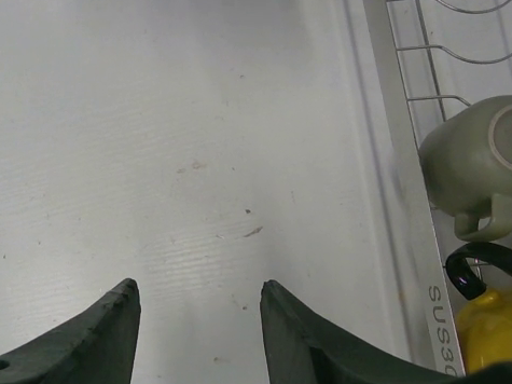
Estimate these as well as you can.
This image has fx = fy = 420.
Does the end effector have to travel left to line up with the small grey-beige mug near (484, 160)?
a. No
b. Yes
a
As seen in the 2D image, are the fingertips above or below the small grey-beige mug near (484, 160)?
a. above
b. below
b
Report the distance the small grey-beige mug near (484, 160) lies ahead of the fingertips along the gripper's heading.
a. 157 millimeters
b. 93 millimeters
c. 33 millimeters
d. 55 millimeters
b
